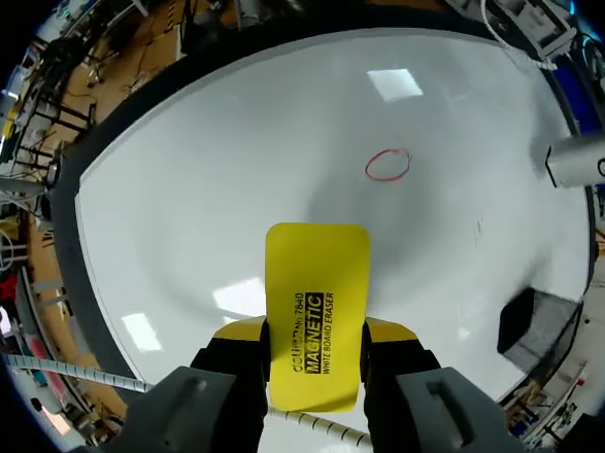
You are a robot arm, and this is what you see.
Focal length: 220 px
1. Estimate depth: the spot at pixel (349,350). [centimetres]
8.5 centimetres from the camera.
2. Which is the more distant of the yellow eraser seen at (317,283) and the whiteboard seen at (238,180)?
The whiteboard, it's more distant.
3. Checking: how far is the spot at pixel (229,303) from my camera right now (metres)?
Roughly 0.170 metres.
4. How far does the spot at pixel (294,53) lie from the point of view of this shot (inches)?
Somewhere near 6.5 inches.
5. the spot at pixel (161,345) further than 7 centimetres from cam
yes
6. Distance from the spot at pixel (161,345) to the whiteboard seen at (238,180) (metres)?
They're about 0.197 metres apart.
